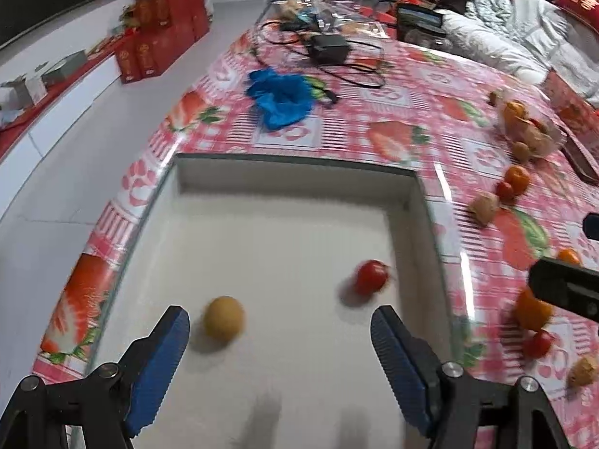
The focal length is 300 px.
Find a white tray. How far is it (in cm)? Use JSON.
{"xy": [412, 213], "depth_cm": 22.2}
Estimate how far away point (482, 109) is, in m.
0.367
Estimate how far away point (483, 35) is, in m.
1.238
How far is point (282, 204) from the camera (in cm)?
24.4
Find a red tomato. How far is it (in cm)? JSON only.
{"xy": [371, 277], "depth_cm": 18.2}
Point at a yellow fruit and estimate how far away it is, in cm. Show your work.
Location: (224, 318)
Endpoints: (205, 307), (242, 331)
Size in the image = √((242 - 205)² + (331 - 307)²) = 44 px
Actual size ≈ 2.6 cm
Depth = focal length · actual size / size in the image = 300 · 2.6 / 44 = 17.7 cm
